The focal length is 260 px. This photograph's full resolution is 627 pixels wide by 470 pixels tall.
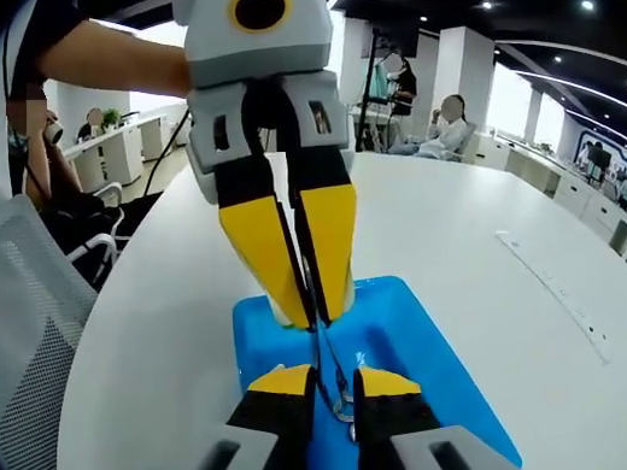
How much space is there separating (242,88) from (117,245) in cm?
77.6

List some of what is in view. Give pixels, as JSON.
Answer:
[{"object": "tweezers", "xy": [326, 363]}]

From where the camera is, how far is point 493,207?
0.451 metres

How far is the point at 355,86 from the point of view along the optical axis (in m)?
3.517

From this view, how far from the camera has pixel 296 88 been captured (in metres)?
0.119

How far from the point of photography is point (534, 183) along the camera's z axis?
2104 mm

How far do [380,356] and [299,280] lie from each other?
0.429 ft

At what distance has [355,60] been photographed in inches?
130.56

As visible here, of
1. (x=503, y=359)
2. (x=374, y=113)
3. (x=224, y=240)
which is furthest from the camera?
(x=374, y=113)

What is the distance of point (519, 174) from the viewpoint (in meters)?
2.164

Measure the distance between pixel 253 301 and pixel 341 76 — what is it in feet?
13.804

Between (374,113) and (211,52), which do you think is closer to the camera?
(211,52)

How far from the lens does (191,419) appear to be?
0.410 feet

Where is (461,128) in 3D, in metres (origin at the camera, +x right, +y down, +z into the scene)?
(1.209, -0.928, 1.748)

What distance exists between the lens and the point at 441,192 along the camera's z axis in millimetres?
488

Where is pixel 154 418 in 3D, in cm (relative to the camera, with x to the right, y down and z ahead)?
(-11.7, 12.5, 11.9)

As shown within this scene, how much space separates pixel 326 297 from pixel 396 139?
2.374 metres

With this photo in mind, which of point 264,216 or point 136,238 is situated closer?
point 264,216
